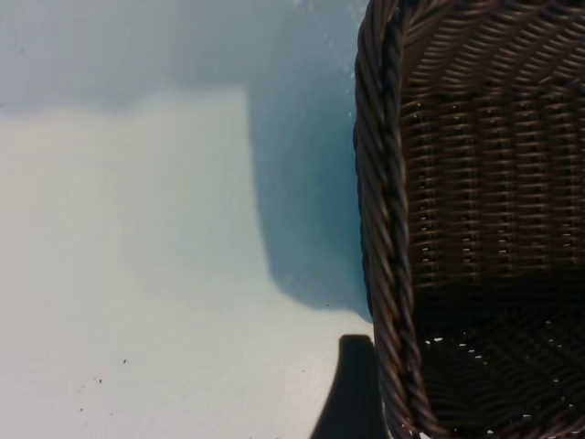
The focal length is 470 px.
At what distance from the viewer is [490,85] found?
28.5 centimetres

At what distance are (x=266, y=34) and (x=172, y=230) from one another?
0.410 ft

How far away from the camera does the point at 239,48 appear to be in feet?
0.892

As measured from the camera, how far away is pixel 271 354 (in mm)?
283

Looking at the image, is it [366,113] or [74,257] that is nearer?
[366,113]

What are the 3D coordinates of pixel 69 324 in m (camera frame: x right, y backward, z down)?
(-0.122, -0.254, 0.062)

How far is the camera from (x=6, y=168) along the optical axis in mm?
244

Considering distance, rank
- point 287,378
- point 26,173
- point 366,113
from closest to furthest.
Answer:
point 366,113 → point 26,173 → point 287,378

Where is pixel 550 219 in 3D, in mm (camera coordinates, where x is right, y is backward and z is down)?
(163, -307, 8)

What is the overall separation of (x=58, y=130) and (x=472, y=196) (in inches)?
9.42

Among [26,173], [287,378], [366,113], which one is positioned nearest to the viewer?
[366,113]

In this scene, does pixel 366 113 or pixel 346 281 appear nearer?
pixel 366 113

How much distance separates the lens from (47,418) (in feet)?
0.828

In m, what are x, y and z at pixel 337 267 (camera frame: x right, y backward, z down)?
(0.024, -0.292, 0.037)

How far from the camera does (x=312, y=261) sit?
0.287m

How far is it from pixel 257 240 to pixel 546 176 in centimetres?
18.9

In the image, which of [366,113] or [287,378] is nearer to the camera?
[366,113]

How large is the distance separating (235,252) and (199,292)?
0.030 metres

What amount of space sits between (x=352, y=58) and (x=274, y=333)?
0.173 metres

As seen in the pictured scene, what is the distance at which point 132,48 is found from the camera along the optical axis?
257 millimetres

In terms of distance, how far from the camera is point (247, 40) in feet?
0.895

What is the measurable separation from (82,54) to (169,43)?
0.045 m

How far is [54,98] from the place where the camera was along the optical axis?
0.248 meters
